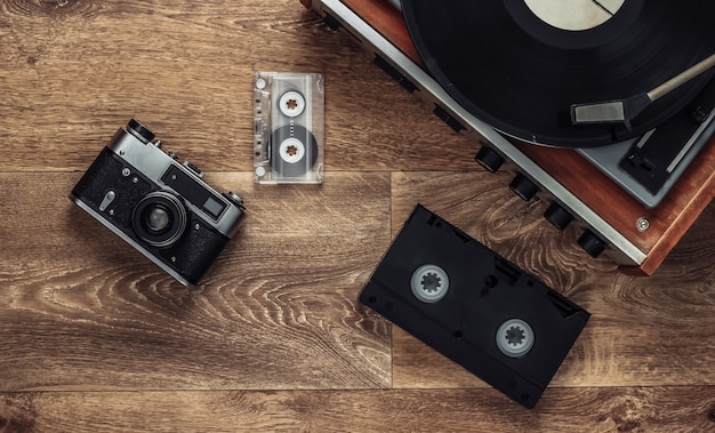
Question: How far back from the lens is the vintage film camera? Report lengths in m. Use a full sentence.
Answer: From the viewpoint of this photo, the vintage film camera is 1.20 meters away.

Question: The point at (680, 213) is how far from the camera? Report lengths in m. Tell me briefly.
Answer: The point at (680, 213) is at a depth of 1.12 meters.

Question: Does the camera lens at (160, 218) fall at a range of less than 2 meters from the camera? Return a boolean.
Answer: true

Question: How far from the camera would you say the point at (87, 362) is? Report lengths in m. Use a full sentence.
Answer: Seen from the camera, the point at (87, 362) lies at a depth of 1.26 meters.

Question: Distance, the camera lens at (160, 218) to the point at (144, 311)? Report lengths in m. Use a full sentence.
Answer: The distance separating the camera lens at (160, 218) and the point at (144, 311) is roughly 0.10 meters.

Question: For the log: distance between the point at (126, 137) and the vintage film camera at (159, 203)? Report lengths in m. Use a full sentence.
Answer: The Euclidean distance from the point at (126, 137) to the vintage film camera at (159, 203) measures 0.07 meters.

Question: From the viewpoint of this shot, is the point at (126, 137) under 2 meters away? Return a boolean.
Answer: true

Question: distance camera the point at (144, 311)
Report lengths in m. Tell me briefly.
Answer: The camera depth at the point at (144, 311) is 1.26 meters.

